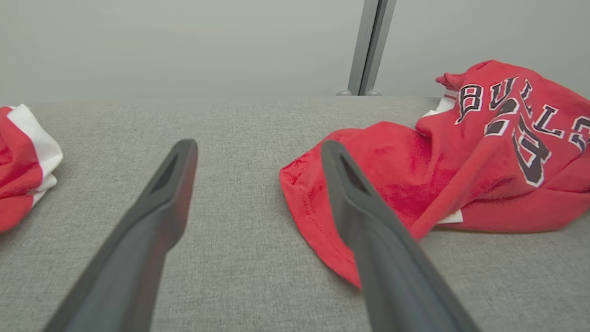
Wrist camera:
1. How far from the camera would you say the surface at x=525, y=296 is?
0.211 metres
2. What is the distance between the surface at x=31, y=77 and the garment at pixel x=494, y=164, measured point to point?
0.828 metres
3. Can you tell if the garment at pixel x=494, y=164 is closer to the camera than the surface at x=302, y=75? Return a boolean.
true
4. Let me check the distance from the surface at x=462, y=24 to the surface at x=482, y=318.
0.667 metres
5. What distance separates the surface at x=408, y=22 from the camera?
0.667 metres
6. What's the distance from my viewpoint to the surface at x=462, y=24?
0.683 metres
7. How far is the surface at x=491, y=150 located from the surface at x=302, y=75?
0.526 metres
